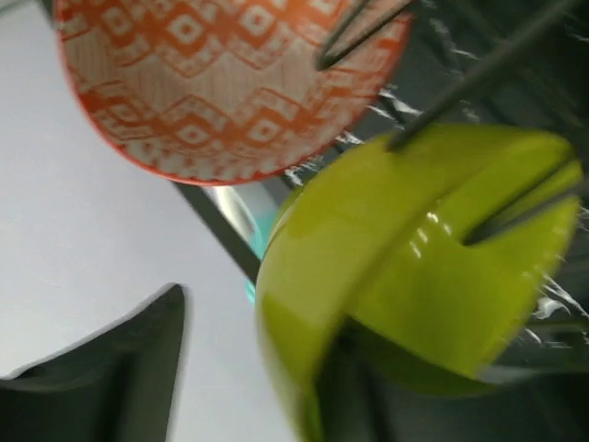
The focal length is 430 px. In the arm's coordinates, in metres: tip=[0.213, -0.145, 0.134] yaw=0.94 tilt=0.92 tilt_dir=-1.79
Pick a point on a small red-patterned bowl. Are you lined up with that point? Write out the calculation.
Small red-patterned bowl: pixel (188, 62)
Where the gripper would land if it went straight down: (478, 107)
Gap right in the image ≈ -0.091 m
Gap up in the image ≈ 0.007 m
Image right, in the arm's axes = (cos(yaw), sin(yaw)) = (cos(0.94), sin(0.94)) = (0.590, 0.808)
Image up, in the arm's axes = (-sin(yaw), cos(yaw)) = (-0.808, 0.590)
Move = gap right × image right + gap up × image up = -0.091 × (0.590, 0.808) + 0.007 × (-0.808, 0.590) = (-0.059, -0.069) m
Goal = tip + move = (0.213, -0.145) + (-0.059, -0.069) = (0.154, -0.214) m
Length of the move = √((-0.059)² + (-0.069)²) = 0.091 m
Lined up (within 0.02 m)? 0.091 ≥ 0.02, so no
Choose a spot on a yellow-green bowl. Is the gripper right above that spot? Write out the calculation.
Yellow-green bowl: pixel (366, 247)
Where the gripper would land if it went straight down: (478, 107)
Gap right in the image ≈ 0.020 m (as if seen from straight overhead; perspective puts the point's pixel left of the landing spot)
Gap up in the image ≈ 0.059 m (as if seen from straight overhead; perspective puts the point's pixel below the landing spot)
Image right, in the arm's axes = (cos(yaw), sin(yaw)) = (cos(0.94), sin(0.94)) = (0.590, 0.808)
Image up, in the arm's axes = (-sin(yaw), cos(yaw)) = (-0.808, 0.590)
Move = gap right × image right + gap up × image up = 0.020 × (0.590, 0.808) + 0.059 × (-0.808, 0.590) = (-0.036, 0.051) m
Goal = tip + move = (0.213, -0.145) + (-0.036, 0.051) = (0.177, -0.094) m
Length of the move = √((-0.036)² + 0.051²) = 0.062 m
Lined up (within 0.02 m)? 0.062 ≥ 0.02, so no
